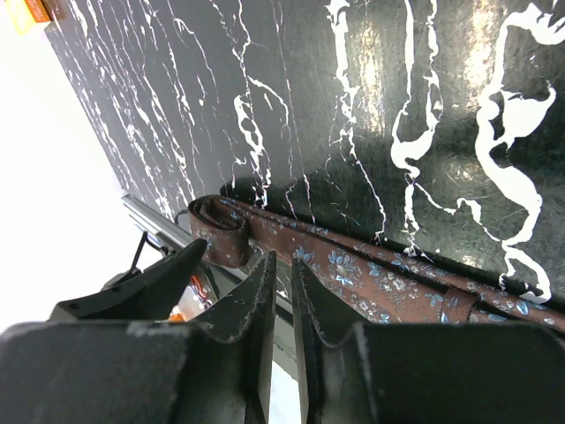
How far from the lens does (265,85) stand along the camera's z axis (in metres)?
0.214

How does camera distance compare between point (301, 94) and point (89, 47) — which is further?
point (89, 47)

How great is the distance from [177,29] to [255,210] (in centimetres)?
15.2

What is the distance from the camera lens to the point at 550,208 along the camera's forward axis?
4.96 inches

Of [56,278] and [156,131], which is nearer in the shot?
[156,131]

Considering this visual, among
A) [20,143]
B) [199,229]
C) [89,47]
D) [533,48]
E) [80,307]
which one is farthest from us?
[20,143]

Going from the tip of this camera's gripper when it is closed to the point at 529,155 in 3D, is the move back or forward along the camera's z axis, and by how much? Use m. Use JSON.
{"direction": "back", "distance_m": 0.026}

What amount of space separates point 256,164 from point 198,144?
92mm

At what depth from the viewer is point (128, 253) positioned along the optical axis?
0.833 metres

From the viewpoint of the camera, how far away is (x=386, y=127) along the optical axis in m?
0.163

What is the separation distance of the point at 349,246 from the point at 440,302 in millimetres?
63

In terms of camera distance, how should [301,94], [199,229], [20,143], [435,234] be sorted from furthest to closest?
[20,143]
[199,229]
[301,94]
[435,234]

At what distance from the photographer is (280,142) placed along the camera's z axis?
0.231 m

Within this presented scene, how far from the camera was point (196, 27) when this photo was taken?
239 millimetres

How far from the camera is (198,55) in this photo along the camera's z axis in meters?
0.254

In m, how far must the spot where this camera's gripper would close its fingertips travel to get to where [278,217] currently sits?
0.124

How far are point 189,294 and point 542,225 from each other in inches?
23.79

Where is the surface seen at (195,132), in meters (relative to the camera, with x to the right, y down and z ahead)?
(-0.084, -0.078, 0.321)

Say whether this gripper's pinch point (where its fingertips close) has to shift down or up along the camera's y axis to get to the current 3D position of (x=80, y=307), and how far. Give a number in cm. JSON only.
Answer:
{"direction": "down", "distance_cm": 4.0}

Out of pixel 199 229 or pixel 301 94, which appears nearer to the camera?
pixel 301 94

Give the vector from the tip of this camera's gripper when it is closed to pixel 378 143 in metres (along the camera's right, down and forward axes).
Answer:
(0.047, -0.055, 0.022)

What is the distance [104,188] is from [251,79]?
0.648 metres

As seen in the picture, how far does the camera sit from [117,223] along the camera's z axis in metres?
0.793

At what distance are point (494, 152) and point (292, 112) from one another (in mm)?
114

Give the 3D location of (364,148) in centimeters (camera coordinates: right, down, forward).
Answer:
(4.1, -3.5, 18.0)

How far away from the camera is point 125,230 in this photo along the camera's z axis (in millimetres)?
811

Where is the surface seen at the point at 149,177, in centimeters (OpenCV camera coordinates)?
(-20.5, -5.8, 51.8)
